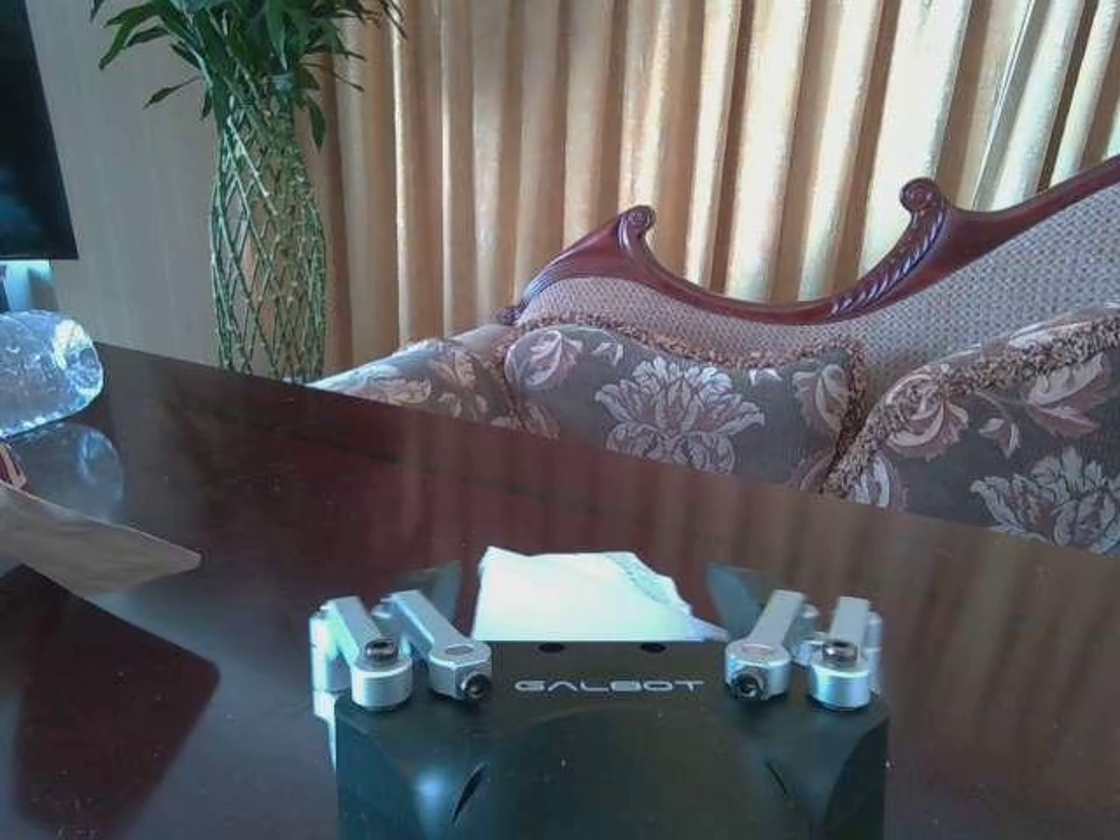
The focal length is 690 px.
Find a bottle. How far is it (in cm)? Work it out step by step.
Position in the image: (35, 368)
Opposite edges: (52, 312), (52, 424)
Span in pixels = 424 - 312 = 112 px
Actual span ≈ 6.6 cm
Distance from the camera = focal length × actual span / span in pixels = 690 × 6.6 / 112 = 40.7 cm
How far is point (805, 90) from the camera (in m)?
1.778
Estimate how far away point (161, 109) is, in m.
2.304
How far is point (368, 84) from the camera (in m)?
2.310
